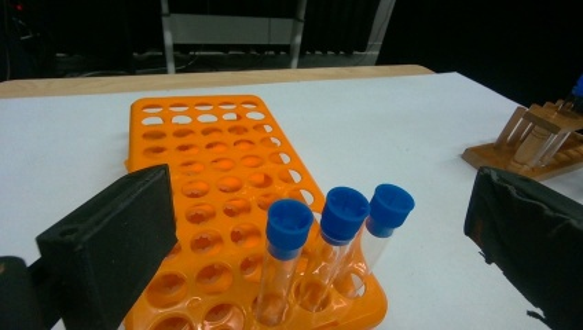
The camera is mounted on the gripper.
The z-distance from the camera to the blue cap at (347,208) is 11cm.
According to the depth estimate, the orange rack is 26cm from the camera.
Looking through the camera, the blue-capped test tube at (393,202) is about 12cm away.
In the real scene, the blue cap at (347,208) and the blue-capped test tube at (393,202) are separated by 2cm, point to point.
